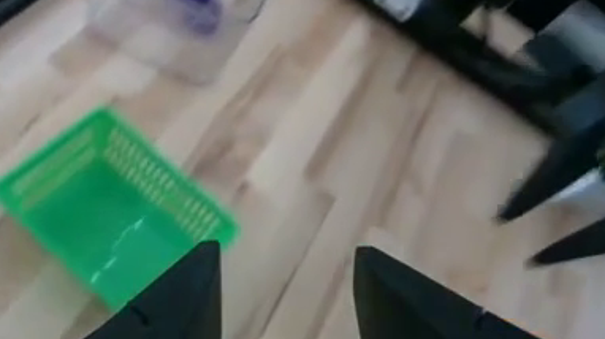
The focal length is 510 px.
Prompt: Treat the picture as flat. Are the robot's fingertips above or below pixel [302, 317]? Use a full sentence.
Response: In the picture, the robot's fingertips are above pixel [302, 317].

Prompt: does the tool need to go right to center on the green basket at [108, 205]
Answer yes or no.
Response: No.

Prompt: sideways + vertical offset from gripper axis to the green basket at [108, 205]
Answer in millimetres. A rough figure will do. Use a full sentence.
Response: In the gripper's frame, pointing the fingers straight at the green basket at [108, 205] calls for a shift of 130 millimeters to the left and 116 millimeters down.

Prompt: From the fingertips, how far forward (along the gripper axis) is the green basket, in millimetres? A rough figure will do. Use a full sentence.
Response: The fingertips would draw level with the green basket after a forward move of 305 millimeters.

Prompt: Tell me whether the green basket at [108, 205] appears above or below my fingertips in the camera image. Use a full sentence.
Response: The green basket at [108, 205] appears above the fingertips in the camera image.

